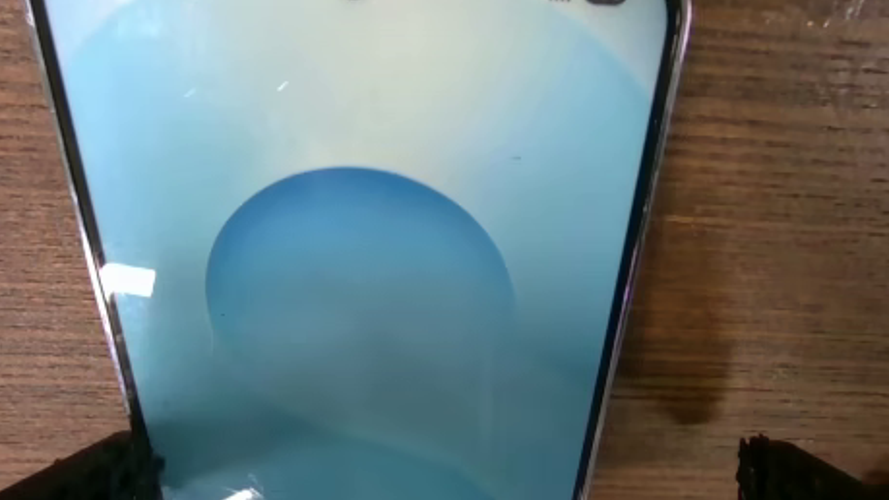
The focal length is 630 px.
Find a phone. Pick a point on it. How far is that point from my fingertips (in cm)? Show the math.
Where the fingertips would meet: pixel (454, 468), depth ≈ 9.5 cm
Phone: pixel (363, 97), depth ≈ 7.1 cm
Forward = object depth − fingertip depth = 7.1 − 9.5 = -2.4 cm
Right of the fingertips ≈ -1.0 cm
Down from the fingertips ≈ -5.0 cm
Distance = √(forward² + right² + down²) = √((-2.4)² + (-1.0)² + (-5.0)²) = 5.6 cm
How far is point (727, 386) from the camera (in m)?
0.102
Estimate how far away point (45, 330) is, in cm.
9.4
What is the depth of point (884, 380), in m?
0.102
